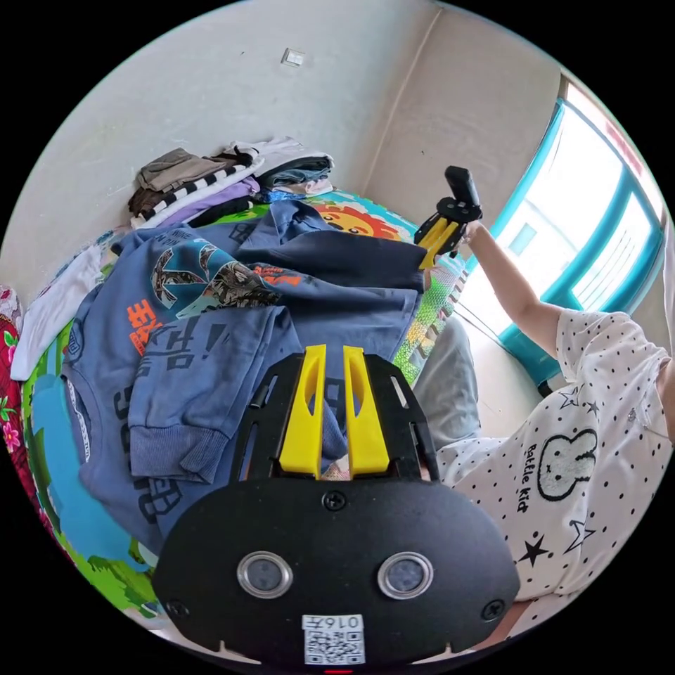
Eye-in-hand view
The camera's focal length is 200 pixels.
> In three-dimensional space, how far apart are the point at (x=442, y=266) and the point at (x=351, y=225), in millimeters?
Roughly 319 millimeters
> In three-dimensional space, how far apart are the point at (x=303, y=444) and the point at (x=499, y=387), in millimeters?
Roughly 2012 millimeters
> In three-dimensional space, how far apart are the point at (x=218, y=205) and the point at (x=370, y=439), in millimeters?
Roughly 660 millimeters
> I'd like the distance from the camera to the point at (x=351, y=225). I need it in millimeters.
Roughly 559 millimeters
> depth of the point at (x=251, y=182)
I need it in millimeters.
Roughly 460 millimeters
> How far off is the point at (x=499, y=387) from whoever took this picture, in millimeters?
Roughly 1414 millimeters
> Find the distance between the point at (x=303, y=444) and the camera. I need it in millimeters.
Roughly 67 millimeters
